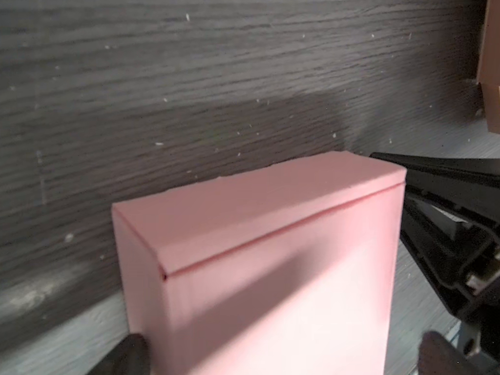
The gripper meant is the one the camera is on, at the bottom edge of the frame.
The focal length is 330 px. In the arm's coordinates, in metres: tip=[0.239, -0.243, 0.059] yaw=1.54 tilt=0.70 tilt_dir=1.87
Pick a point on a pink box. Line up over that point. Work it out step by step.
Pink box: at (256, 258)
Spot straight below the gripper: (260, 339)
Offset right in the picture ≈ -0.002 m
Offset up in the picture ≈ 0.027 m
Picture right, in the arm's axes = (cos(yaw), sin(yaw)) = (cos(1.54), sin(1.54)) = (0.031, 1.000)
Picture up, in the arm's axes = (-sin(yaw), cos(yaw)) = (-1.000, 0.031)
Move = offset right × picture right + offset up × picture up = -0.002 × (0.031, 1.000) + 0.027 × (-1.000, 0.031) = (-0.027, -0.001) m
Goal = tip + move = (0.239, -0.243) + (-0.027, -0.001) = (0.212, -0.244) m
Distance to move = √((-0.027)² + (-0.001)²) = 0.027 m
Lined up already (within 0.02 m)? 0.027 ≥ 0.02, so no
